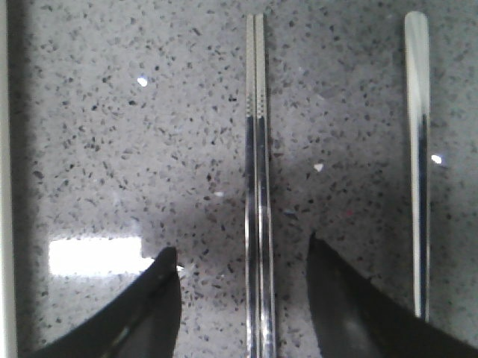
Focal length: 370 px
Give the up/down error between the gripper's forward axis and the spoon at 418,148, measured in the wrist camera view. up 0.028 metres
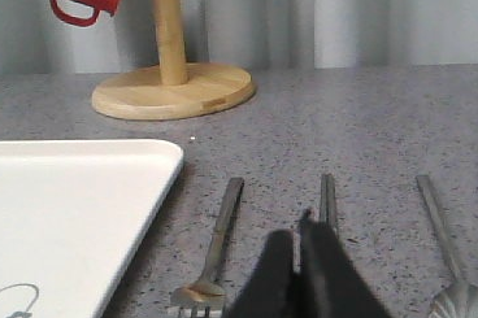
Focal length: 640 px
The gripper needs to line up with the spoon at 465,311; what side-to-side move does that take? right 0.071 metres
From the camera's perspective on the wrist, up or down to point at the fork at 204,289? down
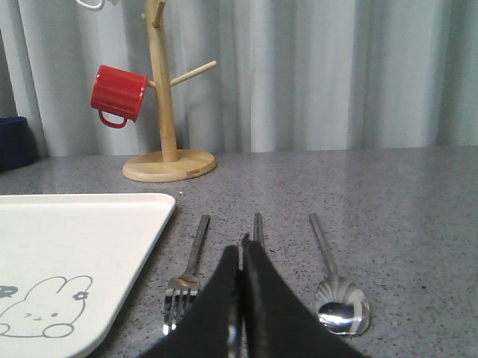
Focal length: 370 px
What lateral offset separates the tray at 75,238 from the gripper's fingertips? left 0.170 metres
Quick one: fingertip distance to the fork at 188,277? around 0.179 metres
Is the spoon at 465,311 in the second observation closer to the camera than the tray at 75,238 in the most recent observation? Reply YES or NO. YES
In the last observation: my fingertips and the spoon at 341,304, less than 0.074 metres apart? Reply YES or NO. NO
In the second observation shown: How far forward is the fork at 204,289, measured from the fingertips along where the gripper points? around 0.132 metres
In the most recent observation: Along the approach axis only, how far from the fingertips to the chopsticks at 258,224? around 0.252 metres
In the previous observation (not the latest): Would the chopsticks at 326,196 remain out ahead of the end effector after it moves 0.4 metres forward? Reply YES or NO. NO
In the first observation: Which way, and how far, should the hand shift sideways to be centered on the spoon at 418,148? right 0.067 metres
